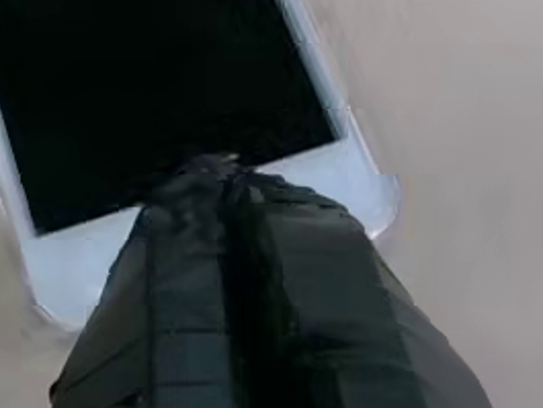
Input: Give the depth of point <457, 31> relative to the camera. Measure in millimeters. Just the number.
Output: 155
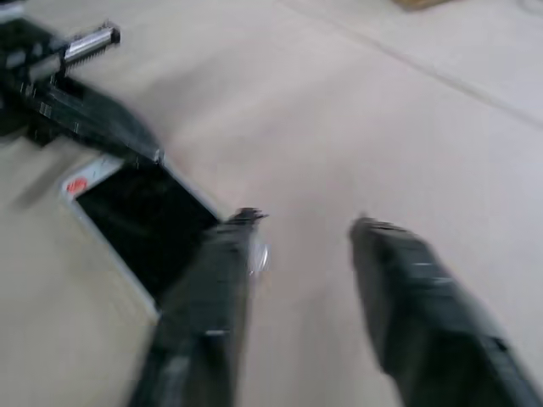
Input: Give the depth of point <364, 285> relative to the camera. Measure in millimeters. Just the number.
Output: 85
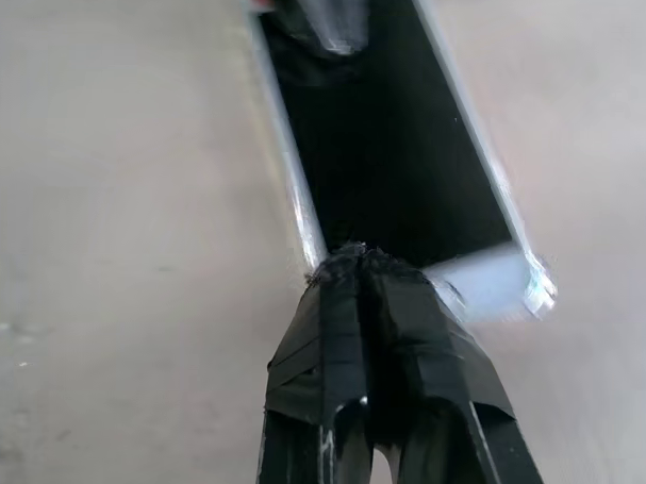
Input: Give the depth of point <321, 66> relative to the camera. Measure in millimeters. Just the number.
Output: 127
